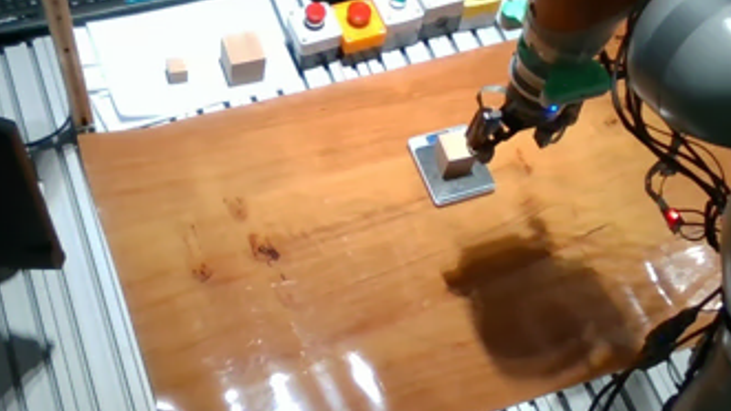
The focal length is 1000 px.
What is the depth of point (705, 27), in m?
0.83
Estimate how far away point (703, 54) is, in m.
0.83
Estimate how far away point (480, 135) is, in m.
1.25
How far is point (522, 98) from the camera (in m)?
1.20
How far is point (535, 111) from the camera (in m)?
1.21
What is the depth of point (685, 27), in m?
0.85
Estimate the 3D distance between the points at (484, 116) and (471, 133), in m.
0.05
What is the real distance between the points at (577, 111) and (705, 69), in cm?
45.3
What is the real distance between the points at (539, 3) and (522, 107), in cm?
18.2
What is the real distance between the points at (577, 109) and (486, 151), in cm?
12.6
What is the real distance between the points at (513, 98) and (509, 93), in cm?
1.2
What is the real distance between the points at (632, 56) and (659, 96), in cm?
4.8
